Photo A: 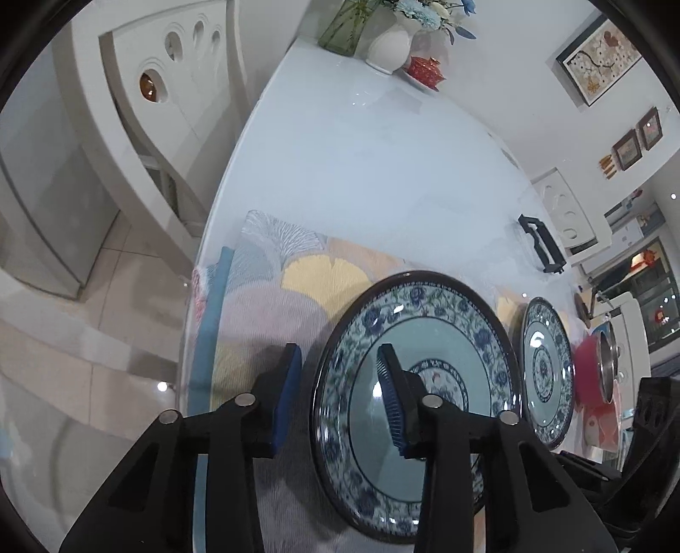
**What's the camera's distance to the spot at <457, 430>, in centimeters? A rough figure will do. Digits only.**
6

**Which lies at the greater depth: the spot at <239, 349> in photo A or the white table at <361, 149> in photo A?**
white table at <361, 149> in photo A

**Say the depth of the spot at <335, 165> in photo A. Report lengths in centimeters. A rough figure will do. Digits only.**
22

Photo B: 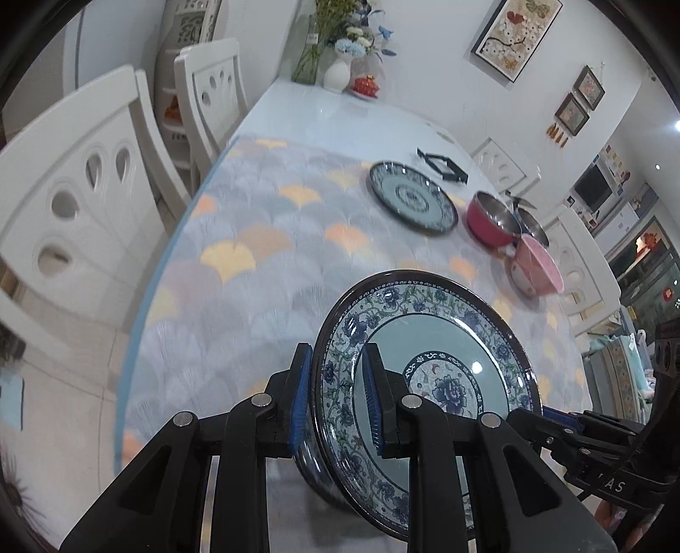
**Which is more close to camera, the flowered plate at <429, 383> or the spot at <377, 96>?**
flowered plate at <429, 383>

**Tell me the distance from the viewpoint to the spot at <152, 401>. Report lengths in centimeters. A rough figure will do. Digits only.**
15

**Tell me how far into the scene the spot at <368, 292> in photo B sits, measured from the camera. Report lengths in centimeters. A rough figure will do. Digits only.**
15

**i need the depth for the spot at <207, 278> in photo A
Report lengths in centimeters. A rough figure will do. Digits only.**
13

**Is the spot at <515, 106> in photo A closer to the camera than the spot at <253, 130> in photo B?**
No.

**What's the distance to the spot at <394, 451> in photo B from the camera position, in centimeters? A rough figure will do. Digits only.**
6

